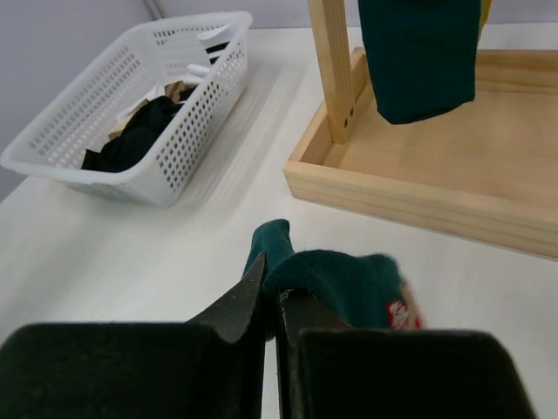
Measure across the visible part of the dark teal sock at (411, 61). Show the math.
Real size ≈ 8.3 cm
Opposite edges: (368, 61), (475, 61)
Size in the image = 475 − 368 = 107 px
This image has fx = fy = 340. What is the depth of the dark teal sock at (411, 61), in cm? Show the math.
Depth = focal length × real size ÷ size in the image = 340 × 8.3 ÷ 107 = 26.4 cm
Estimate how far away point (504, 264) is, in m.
0.30
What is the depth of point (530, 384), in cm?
24.8
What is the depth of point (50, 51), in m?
0.66
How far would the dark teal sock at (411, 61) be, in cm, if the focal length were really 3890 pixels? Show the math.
Depth = focal length × real size ÷ size in the image = 3890 × 8.3 ÷ 107 = 301.7 cm
